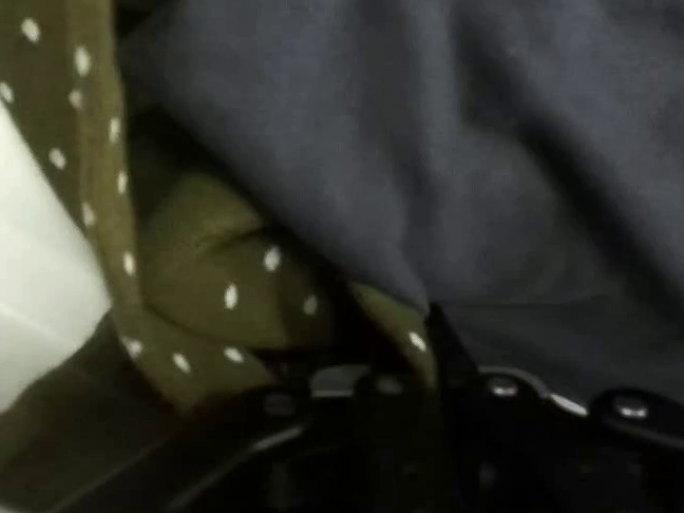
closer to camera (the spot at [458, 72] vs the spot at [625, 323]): the spot at [458, 72]
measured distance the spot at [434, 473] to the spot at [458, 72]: 6 centimeters
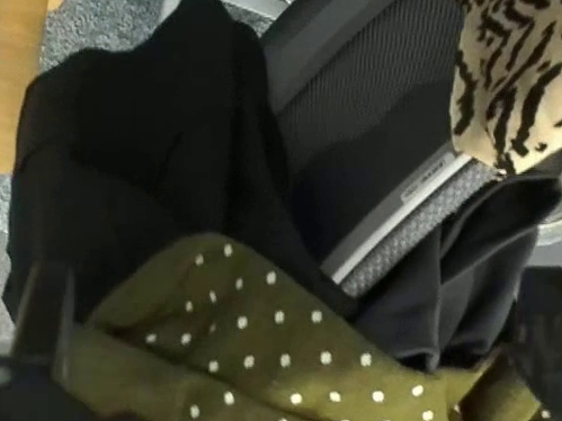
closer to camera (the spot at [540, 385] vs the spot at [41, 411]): the spot at [41, 411]
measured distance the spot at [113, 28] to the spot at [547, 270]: 131 centimeters
